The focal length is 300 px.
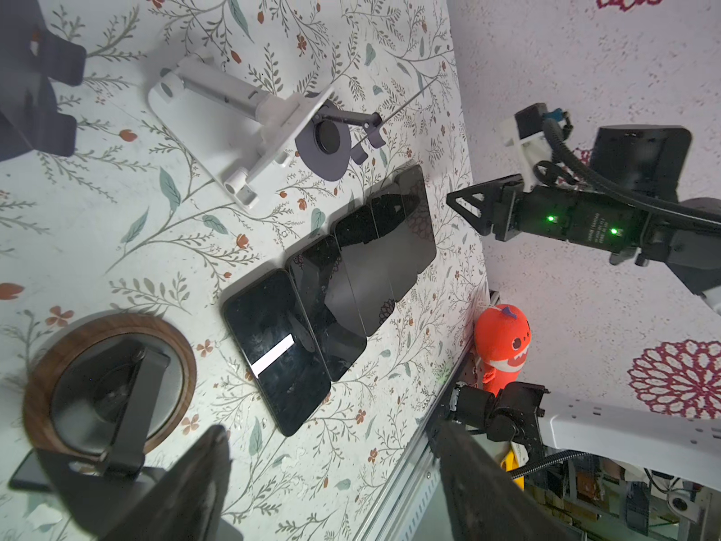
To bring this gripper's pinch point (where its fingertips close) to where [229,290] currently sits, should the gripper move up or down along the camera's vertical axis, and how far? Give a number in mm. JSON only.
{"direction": "up", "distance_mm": 34}

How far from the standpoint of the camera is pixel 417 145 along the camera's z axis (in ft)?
1.581

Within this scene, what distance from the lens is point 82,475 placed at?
12.6 centimetres

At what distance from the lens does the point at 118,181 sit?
0.189 meters

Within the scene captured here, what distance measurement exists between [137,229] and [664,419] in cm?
61.1

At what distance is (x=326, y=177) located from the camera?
333 mm

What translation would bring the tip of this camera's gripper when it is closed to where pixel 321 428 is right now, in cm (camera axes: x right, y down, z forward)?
(-3.8, 11.4, 24.1)

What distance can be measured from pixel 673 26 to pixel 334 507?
770mm

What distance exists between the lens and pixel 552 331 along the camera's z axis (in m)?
0.757

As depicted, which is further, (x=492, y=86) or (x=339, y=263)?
(x=492, y=86)

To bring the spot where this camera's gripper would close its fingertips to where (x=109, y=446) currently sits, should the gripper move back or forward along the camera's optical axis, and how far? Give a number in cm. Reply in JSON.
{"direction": "forward", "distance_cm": 5.3}

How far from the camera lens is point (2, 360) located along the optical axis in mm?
151

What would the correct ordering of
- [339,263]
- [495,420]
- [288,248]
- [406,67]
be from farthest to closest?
[495,420]
[406,67]
[339,263]
[288,248]

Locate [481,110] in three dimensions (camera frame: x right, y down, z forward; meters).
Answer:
(0.246, -0.311, 0.643)

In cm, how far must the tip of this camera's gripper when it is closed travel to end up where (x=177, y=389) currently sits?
17.7

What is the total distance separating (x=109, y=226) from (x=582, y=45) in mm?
708

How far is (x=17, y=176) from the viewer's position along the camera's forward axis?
6.04 inches

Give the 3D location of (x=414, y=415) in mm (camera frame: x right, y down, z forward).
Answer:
(82, 214, 487)

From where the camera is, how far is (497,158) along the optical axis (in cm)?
66.5

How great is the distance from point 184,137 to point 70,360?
0.511 feet

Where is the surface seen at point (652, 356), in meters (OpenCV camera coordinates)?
(0.590, 0.164, 0.664)

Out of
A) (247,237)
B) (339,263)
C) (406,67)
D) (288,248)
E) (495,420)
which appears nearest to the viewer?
(247,237)

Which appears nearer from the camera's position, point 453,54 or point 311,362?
point 311,362

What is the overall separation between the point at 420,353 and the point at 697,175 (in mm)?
515

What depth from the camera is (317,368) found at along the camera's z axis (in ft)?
1.045

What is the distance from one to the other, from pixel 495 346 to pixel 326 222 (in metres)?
0.448

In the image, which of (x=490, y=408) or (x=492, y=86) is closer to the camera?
(x=490, y=408)
